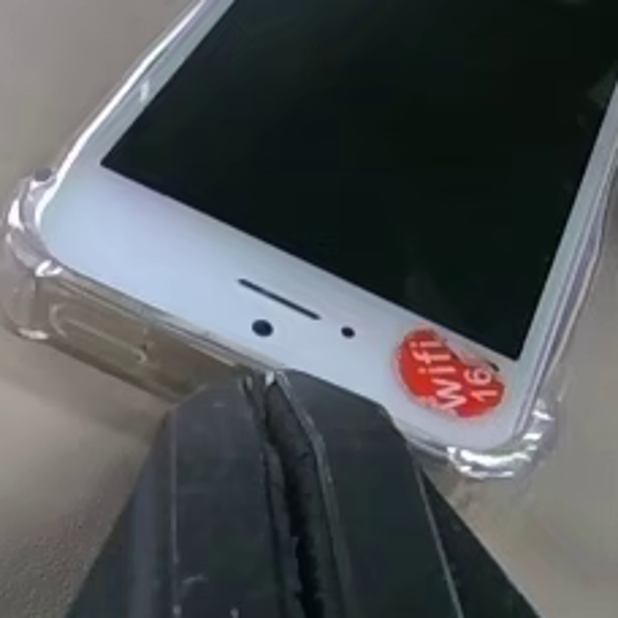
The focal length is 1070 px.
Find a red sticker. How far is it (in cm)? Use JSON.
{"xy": [445, 369], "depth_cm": 10.8}
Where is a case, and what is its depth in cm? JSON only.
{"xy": [44, 296], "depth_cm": 10.6}
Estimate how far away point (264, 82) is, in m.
0.130
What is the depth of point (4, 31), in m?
0.140
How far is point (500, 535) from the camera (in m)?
0.111
